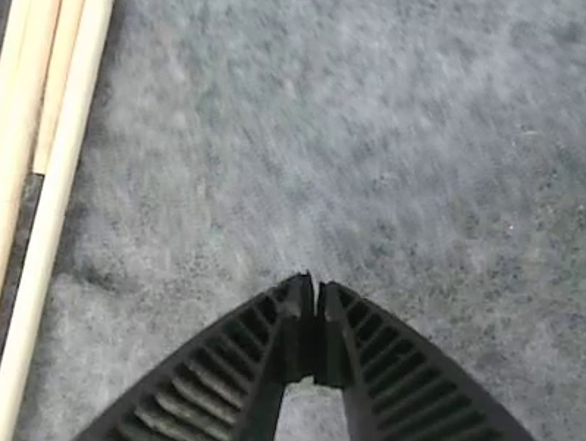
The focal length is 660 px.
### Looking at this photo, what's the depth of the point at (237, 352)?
approximately 0.109 m

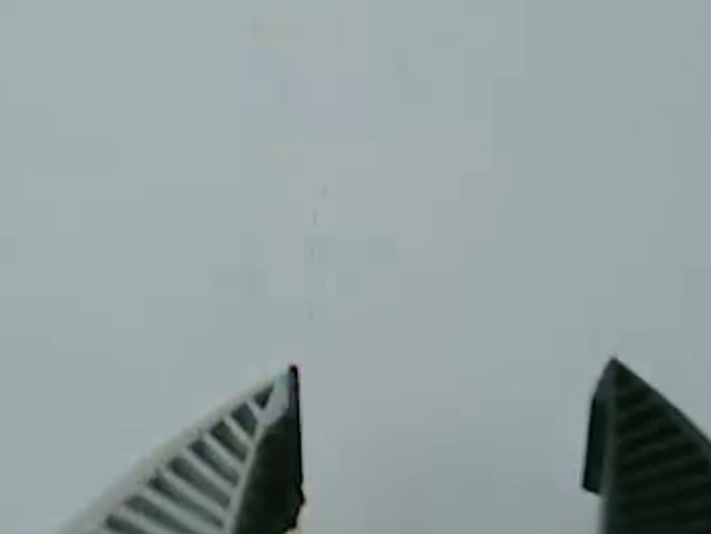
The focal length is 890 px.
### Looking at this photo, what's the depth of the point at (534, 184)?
approximately 0.350 m

